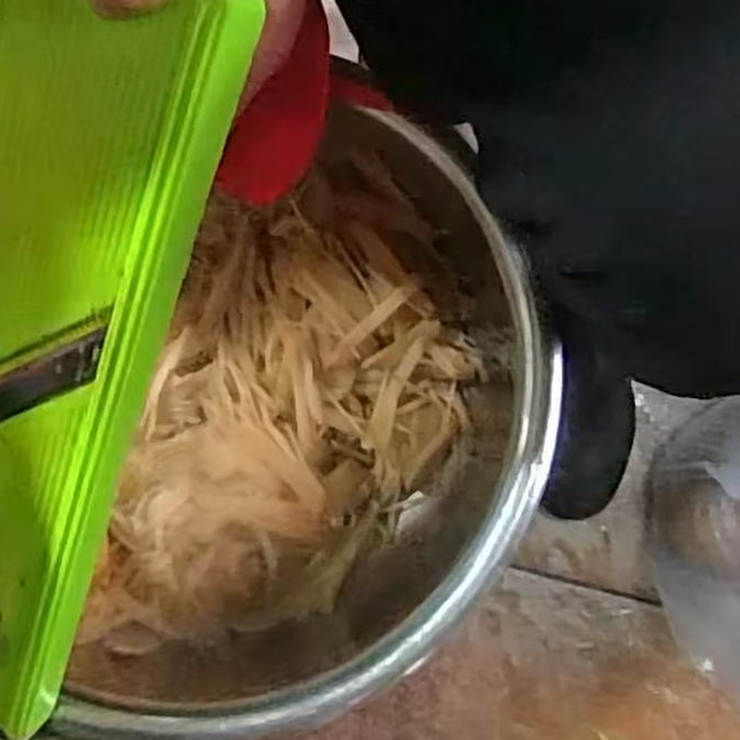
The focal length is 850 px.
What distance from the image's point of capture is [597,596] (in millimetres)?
691

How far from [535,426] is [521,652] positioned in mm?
234

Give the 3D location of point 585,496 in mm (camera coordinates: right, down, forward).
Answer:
(173, 99, 679)

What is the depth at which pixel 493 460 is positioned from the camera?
2.206ft

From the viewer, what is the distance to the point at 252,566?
66.9cm

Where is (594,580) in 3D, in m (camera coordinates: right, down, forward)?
(0.183, 0.169, 0.695)

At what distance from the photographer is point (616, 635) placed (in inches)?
26.96

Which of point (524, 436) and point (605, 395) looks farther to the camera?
point (605, 395)

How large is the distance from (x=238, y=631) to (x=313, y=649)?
5.8 cm

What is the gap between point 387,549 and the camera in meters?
0.692

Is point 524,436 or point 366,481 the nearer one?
point 524,436

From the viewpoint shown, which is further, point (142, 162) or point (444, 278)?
point (444, 278)

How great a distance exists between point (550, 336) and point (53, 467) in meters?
0.310

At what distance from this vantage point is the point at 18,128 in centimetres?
35.8

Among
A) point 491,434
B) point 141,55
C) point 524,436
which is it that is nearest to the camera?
point 141,55

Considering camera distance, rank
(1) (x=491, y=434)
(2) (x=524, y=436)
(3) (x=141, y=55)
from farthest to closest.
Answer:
1. (1) (x=491, y=434)
2. (2) (x=524, y=436)
3. (3) (x=141, y=55)

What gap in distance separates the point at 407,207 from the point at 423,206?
14 millimetres

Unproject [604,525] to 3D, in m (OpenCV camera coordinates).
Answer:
(0.194, 0.127, 0.702)

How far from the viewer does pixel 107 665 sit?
25.28 inches

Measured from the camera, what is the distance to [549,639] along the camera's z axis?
69.1 centimetres

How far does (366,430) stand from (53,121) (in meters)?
0.387

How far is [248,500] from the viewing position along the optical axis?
0.654 meters

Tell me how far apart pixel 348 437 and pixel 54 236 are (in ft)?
1.162
